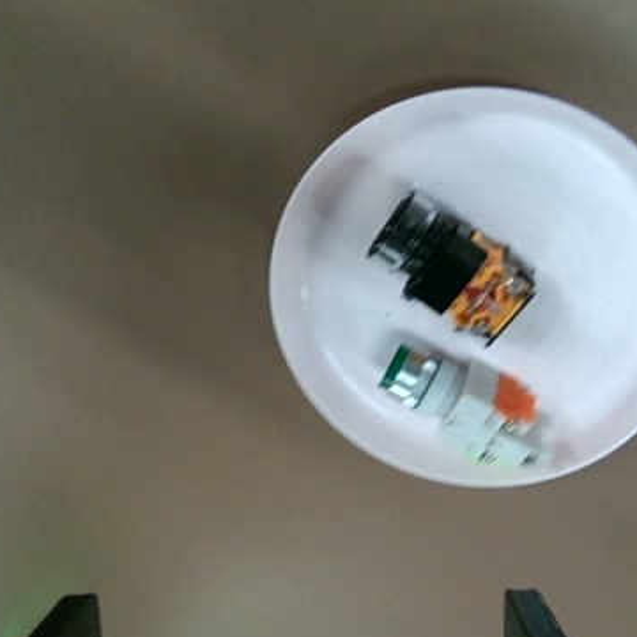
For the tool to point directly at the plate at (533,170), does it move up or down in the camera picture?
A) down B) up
B)
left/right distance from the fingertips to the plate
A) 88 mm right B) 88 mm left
A)
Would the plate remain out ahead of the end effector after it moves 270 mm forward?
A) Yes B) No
B)
